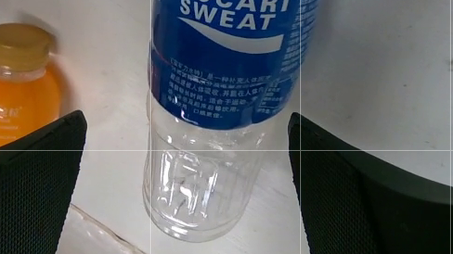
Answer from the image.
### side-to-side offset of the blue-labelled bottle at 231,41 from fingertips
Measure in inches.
Right: 0.6 in

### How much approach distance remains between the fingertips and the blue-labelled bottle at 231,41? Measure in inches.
0.2 in

